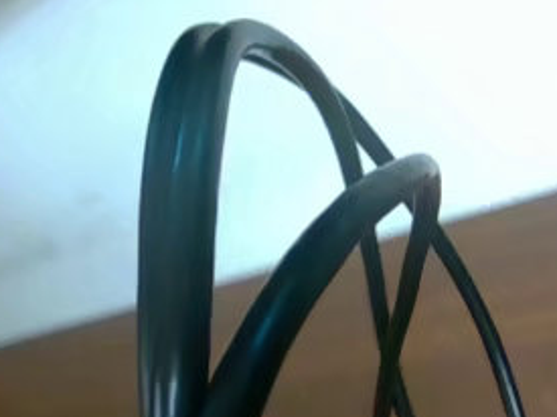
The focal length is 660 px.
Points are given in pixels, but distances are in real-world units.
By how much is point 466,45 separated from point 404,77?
0.166 ft

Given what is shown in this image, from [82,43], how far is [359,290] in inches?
13.31

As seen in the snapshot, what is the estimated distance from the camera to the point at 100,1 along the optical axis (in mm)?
534

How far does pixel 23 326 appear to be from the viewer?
922 mm

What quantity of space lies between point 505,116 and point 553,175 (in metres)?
0.074

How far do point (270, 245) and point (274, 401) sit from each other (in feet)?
0.580

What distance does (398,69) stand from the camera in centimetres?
54.0

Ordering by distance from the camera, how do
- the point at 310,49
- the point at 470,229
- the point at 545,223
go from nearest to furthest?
the point at 310,49 → the point at 545,223 → the point at 470,229

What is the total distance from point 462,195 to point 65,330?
56.3 centimetres

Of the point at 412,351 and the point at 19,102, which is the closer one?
the point at 412,351

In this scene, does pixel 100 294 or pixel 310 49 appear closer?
pixel 310 49

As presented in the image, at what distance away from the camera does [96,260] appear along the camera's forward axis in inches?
30.54

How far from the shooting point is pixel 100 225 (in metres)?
0.731

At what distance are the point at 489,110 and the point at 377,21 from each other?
0.117 meters

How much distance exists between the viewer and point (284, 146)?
0.610 meters

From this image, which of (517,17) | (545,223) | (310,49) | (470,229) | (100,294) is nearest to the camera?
(517,17)

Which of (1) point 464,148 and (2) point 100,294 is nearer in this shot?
(1) point 464,148

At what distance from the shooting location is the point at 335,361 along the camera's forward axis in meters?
0.588

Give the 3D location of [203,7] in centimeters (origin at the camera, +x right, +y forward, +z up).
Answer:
(-6.0, 52.6, 15.7)

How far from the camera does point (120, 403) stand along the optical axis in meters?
0.707

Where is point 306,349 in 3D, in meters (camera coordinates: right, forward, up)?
(0.025, 0.618, -0.132)

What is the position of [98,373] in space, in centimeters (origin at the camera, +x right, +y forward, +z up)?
(-22.0, 77.1, -20.2)

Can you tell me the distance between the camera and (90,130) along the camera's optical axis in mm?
632
